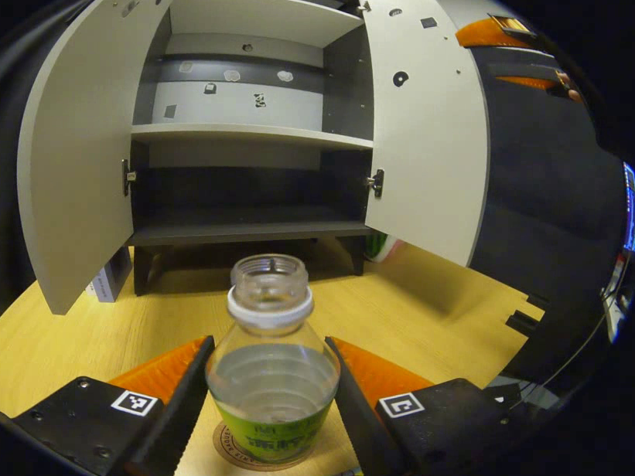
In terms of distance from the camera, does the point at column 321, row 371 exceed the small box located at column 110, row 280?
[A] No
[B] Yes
[A]
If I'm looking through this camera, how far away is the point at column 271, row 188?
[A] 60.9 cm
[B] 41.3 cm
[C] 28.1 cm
[A]
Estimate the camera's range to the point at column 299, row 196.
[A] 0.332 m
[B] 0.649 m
[B]
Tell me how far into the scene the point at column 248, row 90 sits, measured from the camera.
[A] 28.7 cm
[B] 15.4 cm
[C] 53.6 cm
[C]
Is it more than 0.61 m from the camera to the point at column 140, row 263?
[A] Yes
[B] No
[B]
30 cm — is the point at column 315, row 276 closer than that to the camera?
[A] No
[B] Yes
[A]
